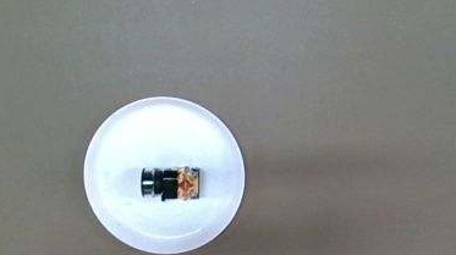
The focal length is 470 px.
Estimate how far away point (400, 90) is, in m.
0.550
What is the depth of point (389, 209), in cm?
57.7
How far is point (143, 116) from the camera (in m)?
0.540
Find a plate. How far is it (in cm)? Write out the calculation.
Position in the image: (124, 201)
Opposite edges: (83, 175), (245, 175)
Apparent size = 245 - 83 = 162 px
Physical size ~ 18.6 cm
Depth = focal length * physical size / apparent size = 470 * 18.6 / 162 = 54.0 cm
